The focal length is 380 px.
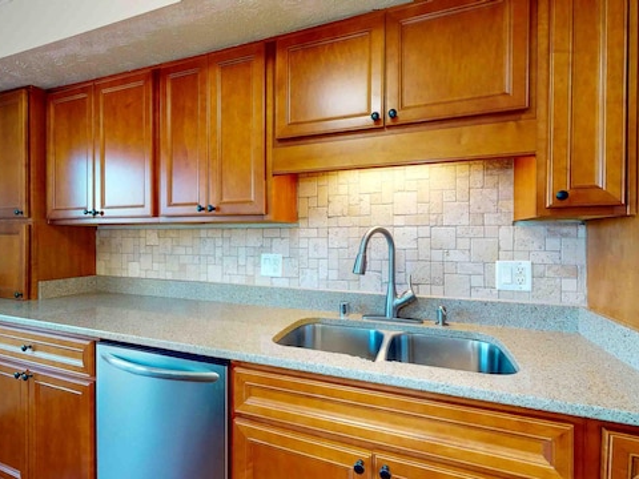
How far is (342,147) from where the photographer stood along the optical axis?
4.69ft

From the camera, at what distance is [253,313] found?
67.4 inches

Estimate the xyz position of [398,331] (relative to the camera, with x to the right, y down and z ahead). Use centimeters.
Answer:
(31, 36, 150)

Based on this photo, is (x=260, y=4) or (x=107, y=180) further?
(x=107, y=180)

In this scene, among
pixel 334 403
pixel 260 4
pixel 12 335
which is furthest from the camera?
pixel 12 335

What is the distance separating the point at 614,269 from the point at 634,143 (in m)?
0.38

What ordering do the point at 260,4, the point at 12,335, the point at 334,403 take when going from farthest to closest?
the point at 12,335 → the point at 260,4 → the point at 334,403

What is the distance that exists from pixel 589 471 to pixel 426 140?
999 mm

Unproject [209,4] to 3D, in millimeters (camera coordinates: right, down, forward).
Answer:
(-388, -824, 1313)

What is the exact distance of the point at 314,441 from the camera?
111cm

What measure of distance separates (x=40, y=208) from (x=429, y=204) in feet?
6.69

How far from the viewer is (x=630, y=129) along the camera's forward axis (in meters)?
1.10

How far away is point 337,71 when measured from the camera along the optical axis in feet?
4.66

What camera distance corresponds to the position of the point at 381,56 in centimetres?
136

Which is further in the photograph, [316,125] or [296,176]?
[296,176]

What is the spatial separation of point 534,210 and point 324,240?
863mm

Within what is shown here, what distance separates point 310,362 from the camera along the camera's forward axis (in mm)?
1097

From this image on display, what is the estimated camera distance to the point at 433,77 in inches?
51.2

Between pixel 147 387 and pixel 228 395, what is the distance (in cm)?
34

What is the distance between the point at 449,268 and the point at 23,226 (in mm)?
2184

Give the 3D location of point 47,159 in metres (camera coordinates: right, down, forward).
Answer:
(-1.52, -0.45, 2.04)

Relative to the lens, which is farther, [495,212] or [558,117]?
[495,212]

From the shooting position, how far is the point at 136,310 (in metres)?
1.76
